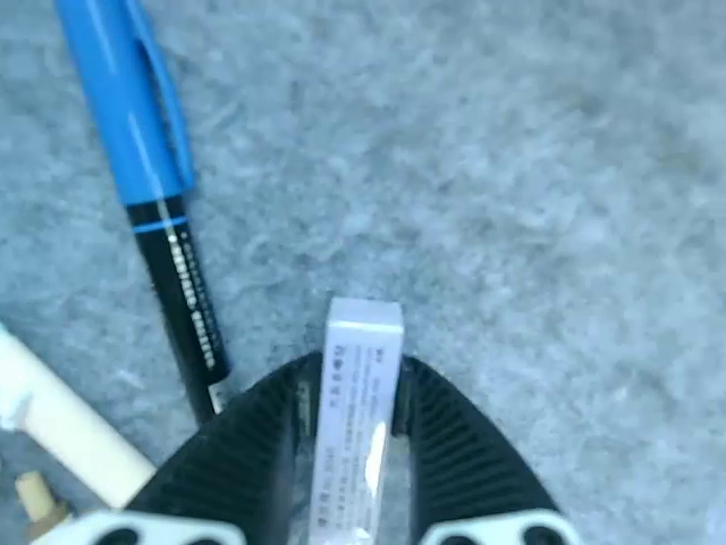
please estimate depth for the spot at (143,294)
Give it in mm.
120 millimetres.
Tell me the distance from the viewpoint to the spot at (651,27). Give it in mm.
105 millimetres.
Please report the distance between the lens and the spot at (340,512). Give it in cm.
11.9 centimetres.
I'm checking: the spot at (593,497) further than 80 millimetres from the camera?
Yes.
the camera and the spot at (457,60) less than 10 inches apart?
Yes.
